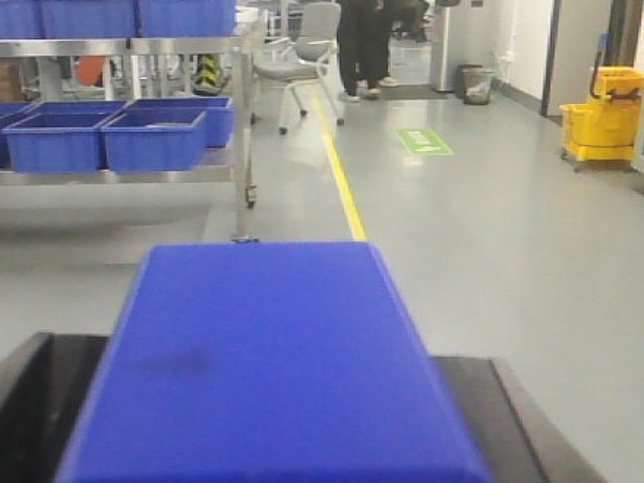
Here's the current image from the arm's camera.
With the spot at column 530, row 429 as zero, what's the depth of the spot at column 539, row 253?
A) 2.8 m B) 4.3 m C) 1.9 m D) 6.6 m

A)

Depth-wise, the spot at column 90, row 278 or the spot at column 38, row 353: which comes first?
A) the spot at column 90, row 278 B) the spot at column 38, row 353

B)

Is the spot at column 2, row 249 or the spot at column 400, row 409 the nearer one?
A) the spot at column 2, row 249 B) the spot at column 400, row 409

B)

